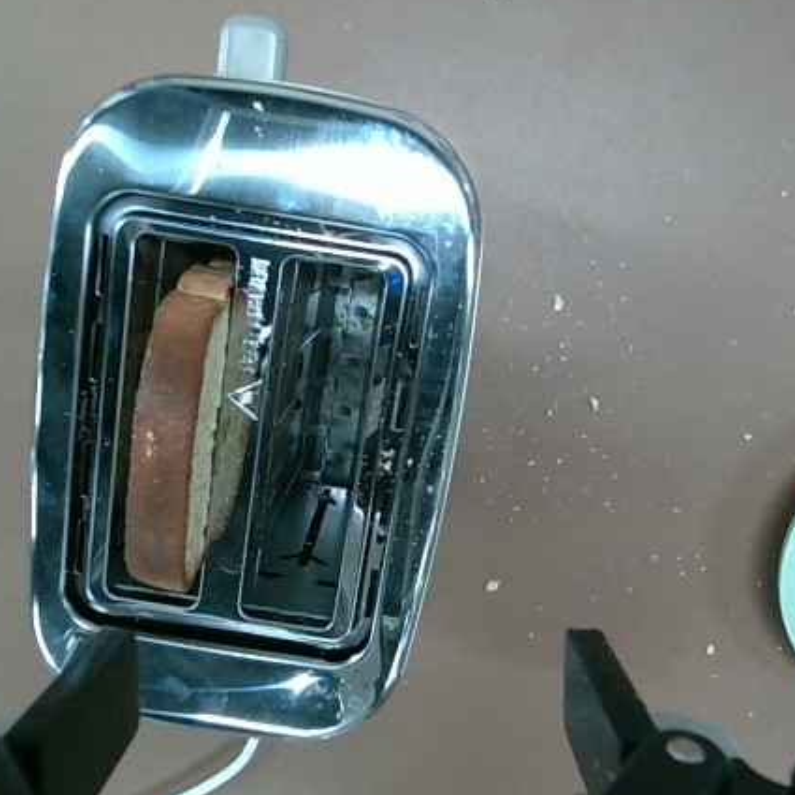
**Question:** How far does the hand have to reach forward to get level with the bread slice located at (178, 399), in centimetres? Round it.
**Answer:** The bread slice located at (178, 399): 5 cm.

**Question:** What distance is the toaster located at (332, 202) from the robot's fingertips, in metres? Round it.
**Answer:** Approximately 0.14 m.

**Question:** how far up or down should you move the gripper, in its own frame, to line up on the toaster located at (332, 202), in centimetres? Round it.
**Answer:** For the arm to point straight at the toaster located at (332, 202), its up/down shift in the gripper's own frame is 11 cm up.

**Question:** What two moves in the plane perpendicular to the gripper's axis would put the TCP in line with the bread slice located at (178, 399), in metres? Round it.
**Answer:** Aligning the claw with the bread slice located at (178, 399) in the tool frame takes 0.05 m left and 0.05 m up.

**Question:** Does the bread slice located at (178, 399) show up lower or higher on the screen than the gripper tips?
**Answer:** The bread slice located at (178, 399) is higher in the photo.

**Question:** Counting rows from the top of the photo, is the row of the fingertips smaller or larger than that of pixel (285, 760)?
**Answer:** The row number is smaller for the fingertips.

